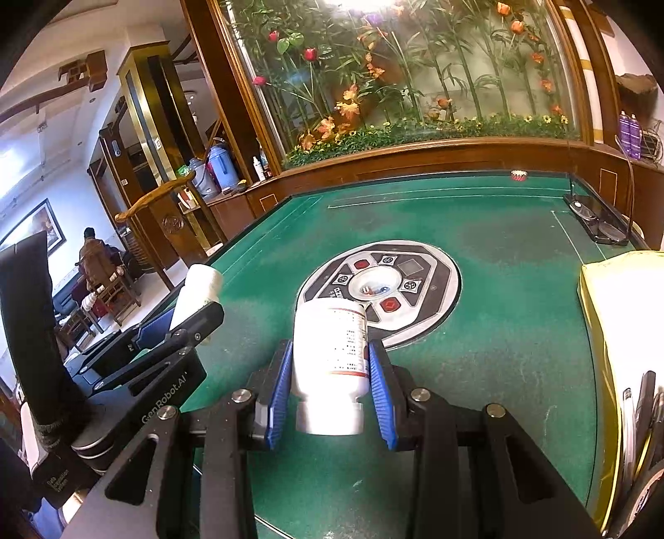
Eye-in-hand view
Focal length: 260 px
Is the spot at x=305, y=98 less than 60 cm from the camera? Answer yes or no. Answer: No.
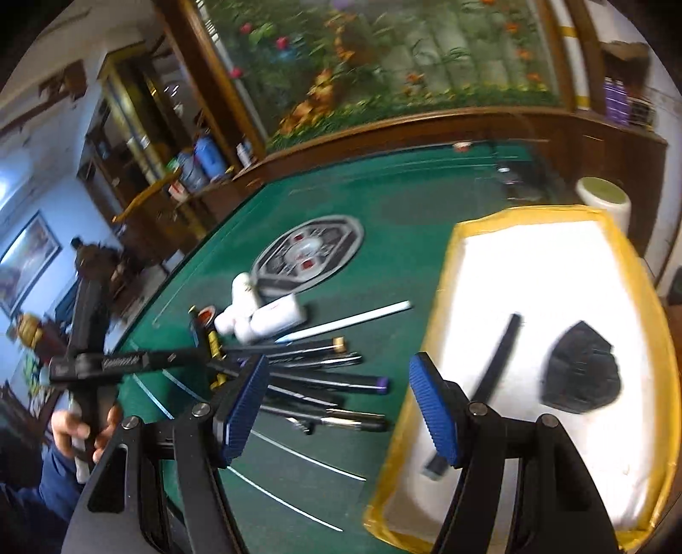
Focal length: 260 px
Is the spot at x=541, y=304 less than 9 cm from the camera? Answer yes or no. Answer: No.
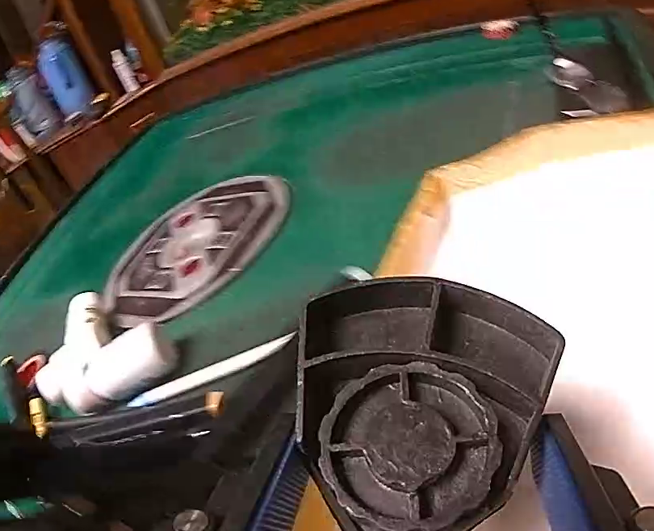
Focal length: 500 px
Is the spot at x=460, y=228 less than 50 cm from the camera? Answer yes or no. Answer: Yes.
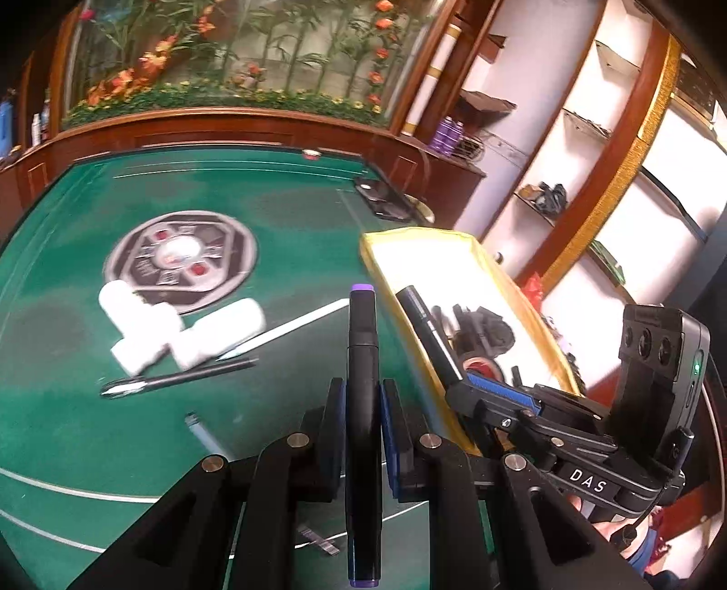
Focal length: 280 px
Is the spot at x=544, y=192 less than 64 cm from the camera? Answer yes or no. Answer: No.
